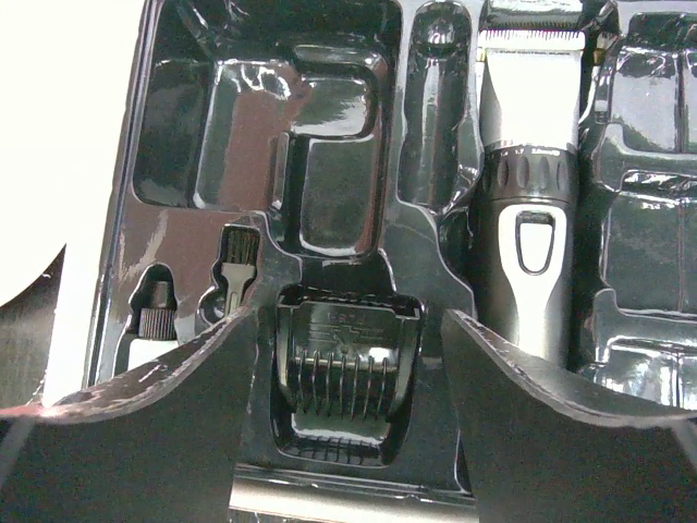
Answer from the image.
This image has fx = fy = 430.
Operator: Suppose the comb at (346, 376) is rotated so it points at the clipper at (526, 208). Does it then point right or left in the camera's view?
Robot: Right.
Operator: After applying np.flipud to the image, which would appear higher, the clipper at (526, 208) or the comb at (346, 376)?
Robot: The comb.
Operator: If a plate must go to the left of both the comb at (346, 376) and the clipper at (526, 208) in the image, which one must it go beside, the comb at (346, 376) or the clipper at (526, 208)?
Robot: The comb.
